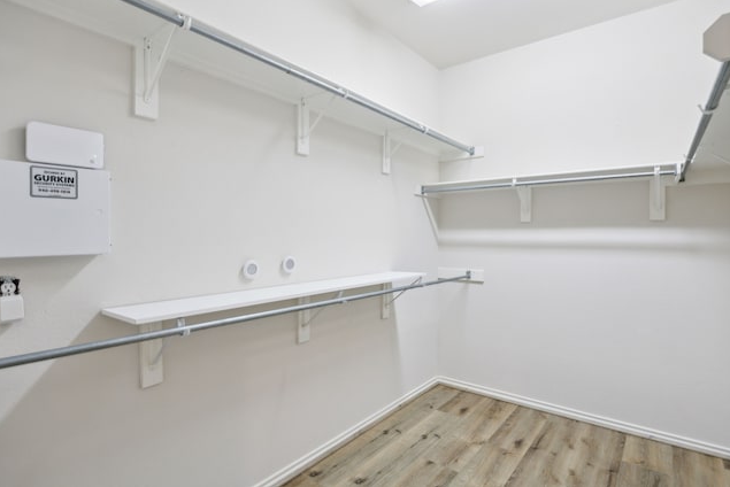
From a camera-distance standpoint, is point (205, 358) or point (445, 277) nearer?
point (205, 358)

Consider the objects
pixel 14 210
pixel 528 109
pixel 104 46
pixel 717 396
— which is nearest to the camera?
pixel 14 210

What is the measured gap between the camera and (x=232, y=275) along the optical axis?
5.66 feet

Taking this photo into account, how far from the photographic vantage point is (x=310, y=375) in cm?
209

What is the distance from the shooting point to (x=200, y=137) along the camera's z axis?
160cm

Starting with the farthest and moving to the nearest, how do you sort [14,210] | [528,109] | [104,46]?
[528,109]
[104,46]
[14,210]

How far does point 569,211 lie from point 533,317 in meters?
0.78

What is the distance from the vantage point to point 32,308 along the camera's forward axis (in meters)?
1.20

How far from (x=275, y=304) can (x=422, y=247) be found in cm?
144

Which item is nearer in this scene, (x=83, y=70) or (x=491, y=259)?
(x=83, y=70)

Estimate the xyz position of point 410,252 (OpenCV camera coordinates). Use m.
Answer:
(0.34, 0.06, 2.90)

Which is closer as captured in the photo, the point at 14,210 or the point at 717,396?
the point at 14,210

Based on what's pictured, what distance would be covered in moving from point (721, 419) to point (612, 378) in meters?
0.54

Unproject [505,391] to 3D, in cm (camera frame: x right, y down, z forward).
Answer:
(104, 110, 293)

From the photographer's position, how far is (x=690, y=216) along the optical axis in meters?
2.29

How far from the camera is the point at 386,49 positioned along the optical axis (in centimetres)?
264

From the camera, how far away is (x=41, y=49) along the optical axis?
121 centimetres

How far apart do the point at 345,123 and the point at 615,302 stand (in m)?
2.03

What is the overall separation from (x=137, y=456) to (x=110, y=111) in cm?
122

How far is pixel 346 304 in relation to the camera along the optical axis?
233 cm

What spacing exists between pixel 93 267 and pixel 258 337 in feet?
2.45

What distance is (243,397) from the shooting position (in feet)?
5.80

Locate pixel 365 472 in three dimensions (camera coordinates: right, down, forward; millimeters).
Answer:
(0, 1180, 2029)
